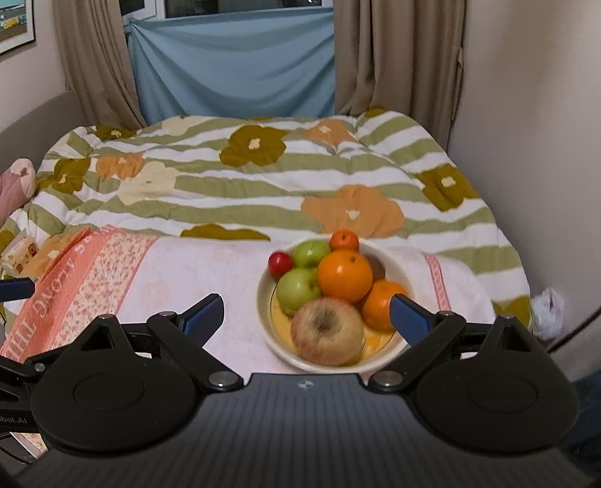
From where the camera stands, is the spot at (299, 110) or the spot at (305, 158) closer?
the spot at (305, 158)
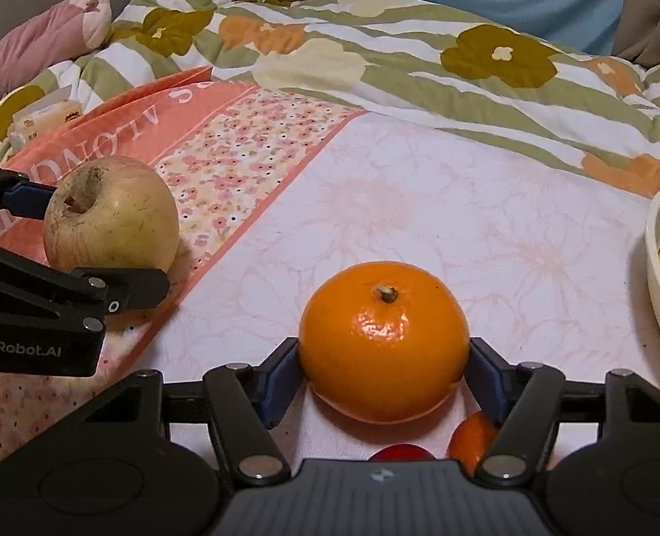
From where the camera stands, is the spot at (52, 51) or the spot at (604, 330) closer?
the spot at (604, 330)
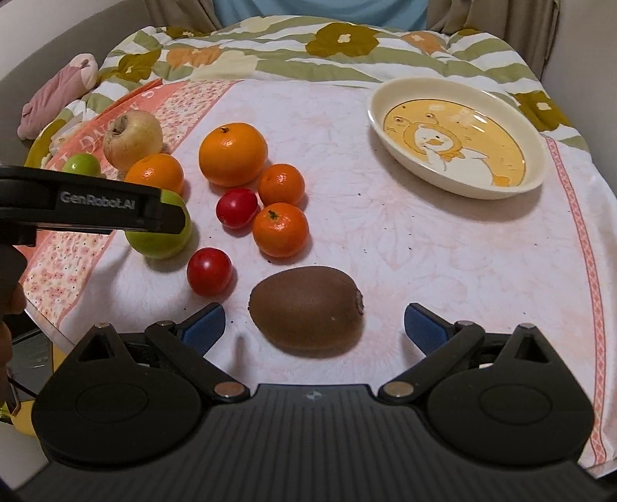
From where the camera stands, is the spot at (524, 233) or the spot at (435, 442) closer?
the spot at (435, 442)
